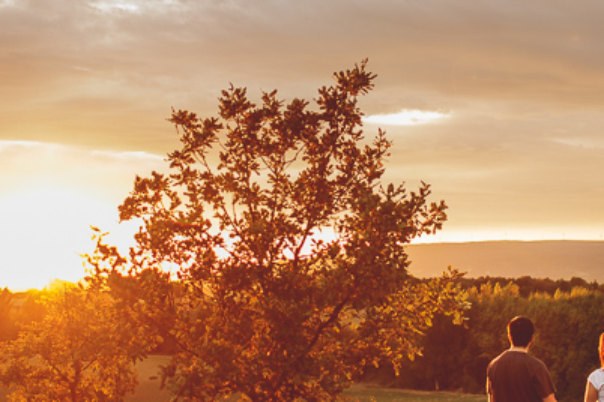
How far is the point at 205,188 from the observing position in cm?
573

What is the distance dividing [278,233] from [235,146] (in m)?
0.73

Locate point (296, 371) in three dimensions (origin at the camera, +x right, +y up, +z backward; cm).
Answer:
(-2, -109, -524)

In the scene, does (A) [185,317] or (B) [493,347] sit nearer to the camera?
(A) [185,317]

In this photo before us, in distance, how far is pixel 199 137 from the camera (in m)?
5.79

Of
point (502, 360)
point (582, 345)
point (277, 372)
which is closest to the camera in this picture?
point (277, 372)

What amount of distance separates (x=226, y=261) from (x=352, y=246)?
902 millimetres

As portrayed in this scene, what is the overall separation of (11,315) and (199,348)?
32.0 feet

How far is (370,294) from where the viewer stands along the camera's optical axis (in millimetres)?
5359

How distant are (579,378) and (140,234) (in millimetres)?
22687

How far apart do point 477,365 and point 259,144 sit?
78.9ft

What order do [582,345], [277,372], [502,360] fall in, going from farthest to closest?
[582,345], [502,360], [277,372]

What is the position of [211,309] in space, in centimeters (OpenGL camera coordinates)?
(-61, -74, -562)

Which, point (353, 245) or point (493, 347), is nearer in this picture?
point (353, 245)

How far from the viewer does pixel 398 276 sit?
17.6 feet

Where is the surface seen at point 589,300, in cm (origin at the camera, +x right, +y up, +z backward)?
(953, -330, -2574)

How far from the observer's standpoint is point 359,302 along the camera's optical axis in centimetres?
542

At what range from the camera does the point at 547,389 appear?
26.6 ft

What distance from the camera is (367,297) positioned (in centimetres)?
538

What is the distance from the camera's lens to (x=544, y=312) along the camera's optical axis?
25726mm

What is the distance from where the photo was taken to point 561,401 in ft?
83.0

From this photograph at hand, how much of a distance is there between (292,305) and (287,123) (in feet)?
4.28
